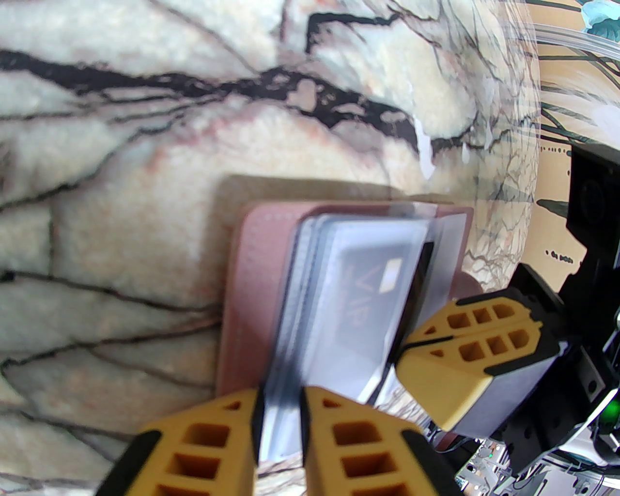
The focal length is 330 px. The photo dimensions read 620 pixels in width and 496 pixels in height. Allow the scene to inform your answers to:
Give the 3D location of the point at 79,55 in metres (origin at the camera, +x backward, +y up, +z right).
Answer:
(-0.041, 0.032, -0.036)

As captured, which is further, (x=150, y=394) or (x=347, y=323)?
(x=347, y=323)

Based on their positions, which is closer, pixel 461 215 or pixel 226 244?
pixel 226 244

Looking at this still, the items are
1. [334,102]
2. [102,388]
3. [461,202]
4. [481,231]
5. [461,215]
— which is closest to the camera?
[102,388]

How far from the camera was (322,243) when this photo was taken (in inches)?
2.99

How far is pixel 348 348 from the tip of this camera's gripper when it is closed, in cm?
2.8

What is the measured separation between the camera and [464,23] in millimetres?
131

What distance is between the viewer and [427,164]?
0.417ft

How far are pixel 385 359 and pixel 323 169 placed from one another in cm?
7.9

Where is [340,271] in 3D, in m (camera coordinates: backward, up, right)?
(-0.080, -0.009, 0.015)

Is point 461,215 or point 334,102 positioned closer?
point 334,102

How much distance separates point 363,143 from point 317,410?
0.08m

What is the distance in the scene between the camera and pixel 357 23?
3.17 inches

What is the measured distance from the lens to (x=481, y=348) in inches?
3.99

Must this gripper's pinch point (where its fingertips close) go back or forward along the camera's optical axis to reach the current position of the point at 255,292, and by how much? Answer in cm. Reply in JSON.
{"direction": "back", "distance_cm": 1.9}

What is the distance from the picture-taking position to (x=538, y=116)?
0.43 meters

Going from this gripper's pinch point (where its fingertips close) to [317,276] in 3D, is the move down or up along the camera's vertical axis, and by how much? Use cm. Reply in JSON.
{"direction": "up", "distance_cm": 3.6}

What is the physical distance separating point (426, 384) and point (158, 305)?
102 millimetres

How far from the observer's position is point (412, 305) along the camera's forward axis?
126mm

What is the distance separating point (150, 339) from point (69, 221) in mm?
33

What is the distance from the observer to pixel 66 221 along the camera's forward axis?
4.9 centimetres

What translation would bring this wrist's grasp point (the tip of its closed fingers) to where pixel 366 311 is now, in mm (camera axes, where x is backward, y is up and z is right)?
(-3, 23, 31)

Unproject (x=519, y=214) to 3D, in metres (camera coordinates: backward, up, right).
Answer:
(-0.372, 0.033, 0.348)

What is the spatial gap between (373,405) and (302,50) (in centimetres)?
14.2

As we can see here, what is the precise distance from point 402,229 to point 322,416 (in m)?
0.06

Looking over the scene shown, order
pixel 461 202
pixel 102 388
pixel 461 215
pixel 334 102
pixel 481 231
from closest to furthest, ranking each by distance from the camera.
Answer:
1. pixel 102 388
2. pixel 334 102
3. pixel 461 215
4. pixel 461 202
5. pixel 481 231

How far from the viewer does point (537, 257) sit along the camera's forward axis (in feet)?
1.79
